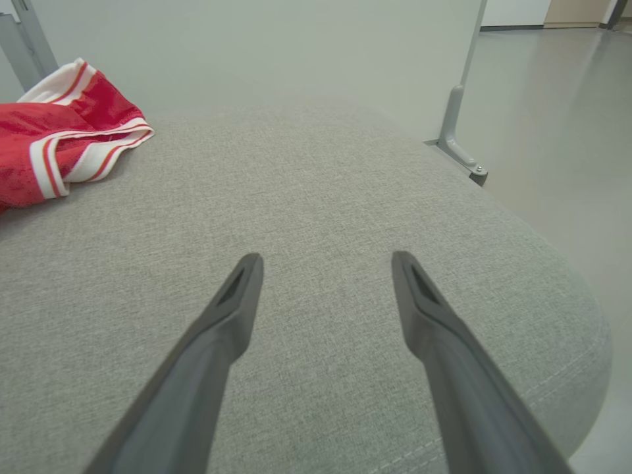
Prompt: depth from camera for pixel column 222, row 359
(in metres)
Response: 0.079

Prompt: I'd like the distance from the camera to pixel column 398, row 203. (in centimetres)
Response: 28.3

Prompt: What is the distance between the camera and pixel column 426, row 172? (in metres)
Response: 0.324

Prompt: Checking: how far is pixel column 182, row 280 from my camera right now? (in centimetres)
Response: 21.2

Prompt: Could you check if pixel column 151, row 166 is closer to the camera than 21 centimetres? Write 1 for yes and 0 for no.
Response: 0

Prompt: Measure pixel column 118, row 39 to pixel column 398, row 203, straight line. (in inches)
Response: 24.0

